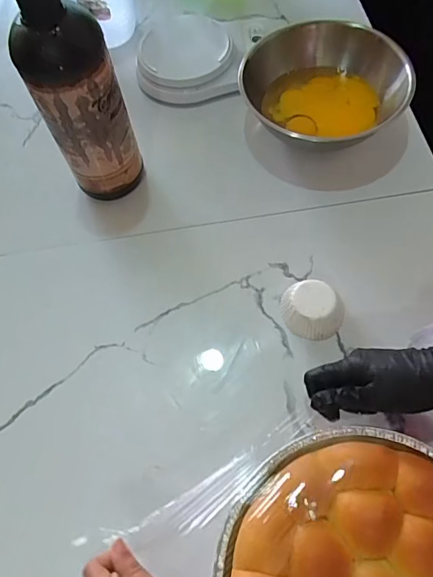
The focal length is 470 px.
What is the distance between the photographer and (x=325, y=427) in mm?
407

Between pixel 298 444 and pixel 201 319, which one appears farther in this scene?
pixel 201 319

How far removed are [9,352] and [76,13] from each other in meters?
0.34

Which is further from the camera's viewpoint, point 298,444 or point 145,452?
point 145,452

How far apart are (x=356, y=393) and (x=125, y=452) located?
0.21 metres

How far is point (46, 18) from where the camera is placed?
0.35 metres

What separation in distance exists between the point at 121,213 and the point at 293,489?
1.092 feet

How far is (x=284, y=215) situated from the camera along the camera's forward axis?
0.52 metres

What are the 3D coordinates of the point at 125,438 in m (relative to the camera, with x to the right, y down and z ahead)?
(-0.085, 0.138, 0.446)

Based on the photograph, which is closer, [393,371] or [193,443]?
[393,371]

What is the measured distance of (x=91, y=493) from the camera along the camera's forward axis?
0.43 metres

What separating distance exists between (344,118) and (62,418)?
471mm

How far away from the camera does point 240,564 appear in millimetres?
361

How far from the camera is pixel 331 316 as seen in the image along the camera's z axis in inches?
17.79

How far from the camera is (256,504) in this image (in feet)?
1.24

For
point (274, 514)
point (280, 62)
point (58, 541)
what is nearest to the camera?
point (274, 514)

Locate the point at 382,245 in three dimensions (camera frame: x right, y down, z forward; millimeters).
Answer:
(178, -47, 510)

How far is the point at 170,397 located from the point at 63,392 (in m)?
0.11

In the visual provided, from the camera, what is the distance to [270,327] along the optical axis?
0.47 m

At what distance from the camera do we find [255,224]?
518 mm

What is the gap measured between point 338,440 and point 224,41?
495 mm

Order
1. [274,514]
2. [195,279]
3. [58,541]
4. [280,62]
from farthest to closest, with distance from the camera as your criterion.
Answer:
[280,62], [195,279], [58,541], [274,514]

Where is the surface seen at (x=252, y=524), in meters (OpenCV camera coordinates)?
(0.027, 0.177, 0.372)
